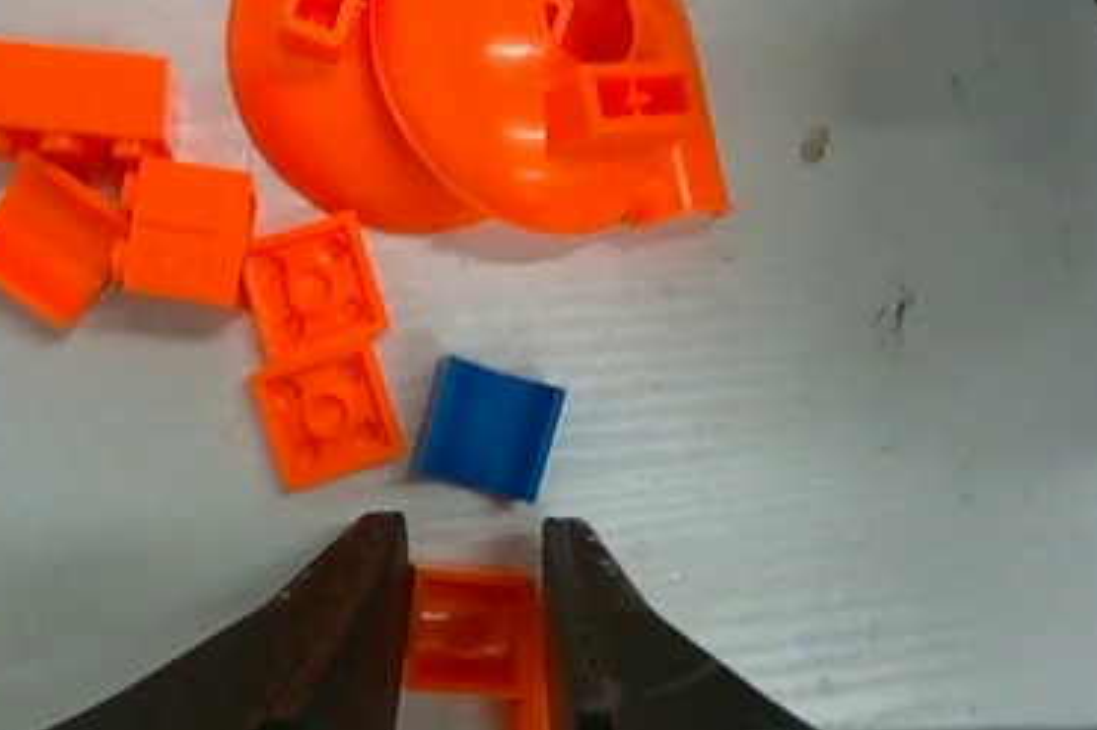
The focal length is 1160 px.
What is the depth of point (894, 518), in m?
0.169
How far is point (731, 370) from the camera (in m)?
0.163
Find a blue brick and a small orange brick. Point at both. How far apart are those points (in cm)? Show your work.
Blue brick: at (489, 427), depth: about 15.1 cm
Small orange brick: at (462, 630), depth: about 15.1 cm
Gap in the image plane: about 2.7 cm
Depth gap = 15.1 - 15.1 = 0.0 cm
Distance = sqrt(gap in the image plane^2 + depth gap^2) = sqrt(2.7^2 + 0.0^2) = 2.7 cm
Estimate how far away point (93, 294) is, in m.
0.140
